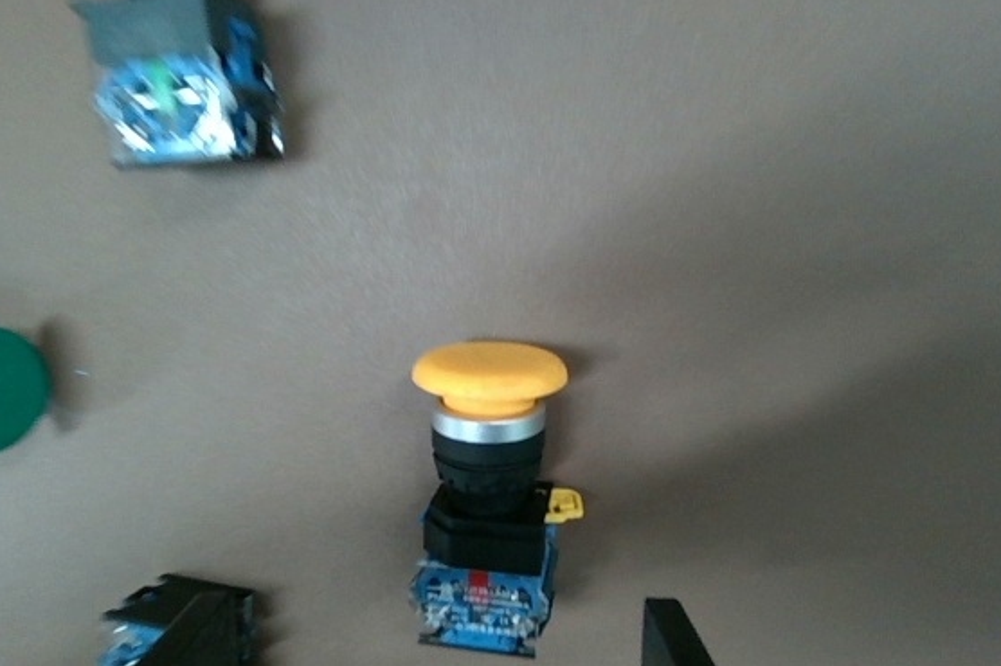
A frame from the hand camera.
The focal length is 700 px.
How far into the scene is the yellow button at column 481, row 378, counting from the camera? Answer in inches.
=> 6.7 in.
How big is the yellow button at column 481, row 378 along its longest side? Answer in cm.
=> 3.9 cm.
